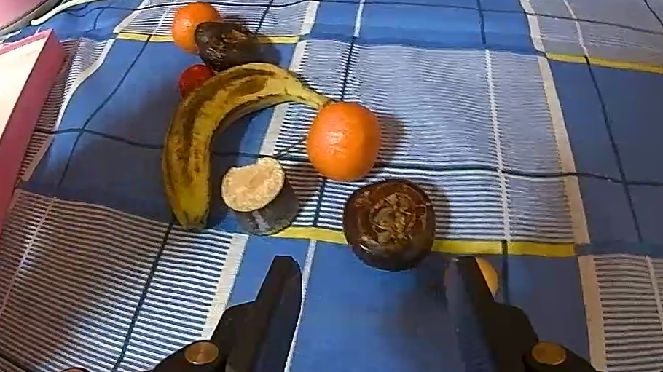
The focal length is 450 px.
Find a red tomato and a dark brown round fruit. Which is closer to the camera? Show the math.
Red tomato: at (194, 75), depth ≈ 27.1 cm
Dark brown round fruit: at (389, 219), depth ≈ 19.7 cm
Comparison: 19.7 < 27.1
Closer to the camera: dark brown round fruit
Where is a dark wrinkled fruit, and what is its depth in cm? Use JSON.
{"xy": [227, 45], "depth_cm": 27.7}
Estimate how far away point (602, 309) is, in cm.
18.1
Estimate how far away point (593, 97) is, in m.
0.27
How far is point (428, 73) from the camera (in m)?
0.29
